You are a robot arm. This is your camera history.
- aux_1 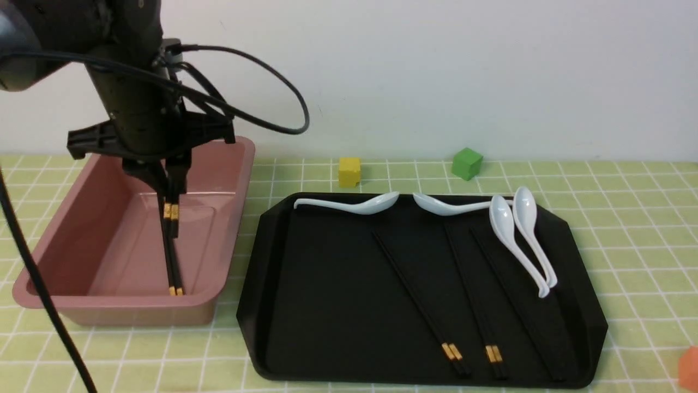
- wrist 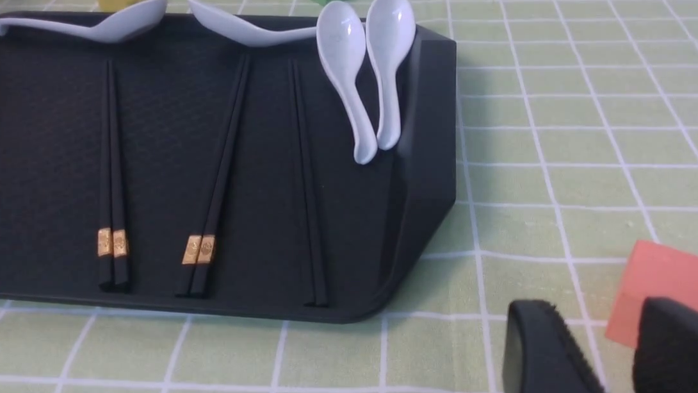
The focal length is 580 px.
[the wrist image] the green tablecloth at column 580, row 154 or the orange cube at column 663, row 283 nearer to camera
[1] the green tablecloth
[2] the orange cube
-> [2]
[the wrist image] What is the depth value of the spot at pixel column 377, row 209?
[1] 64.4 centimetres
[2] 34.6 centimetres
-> [2]
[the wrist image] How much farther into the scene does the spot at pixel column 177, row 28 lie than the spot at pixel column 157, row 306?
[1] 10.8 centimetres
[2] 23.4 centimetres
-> [2]
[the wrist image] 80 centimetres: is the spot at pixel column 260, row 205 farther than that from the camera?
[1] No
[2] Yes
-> [1]
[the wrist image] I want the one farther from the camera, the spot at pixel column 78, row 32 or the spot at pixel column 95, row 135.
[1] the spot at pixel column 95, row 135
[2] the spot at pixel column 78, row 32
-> [2]
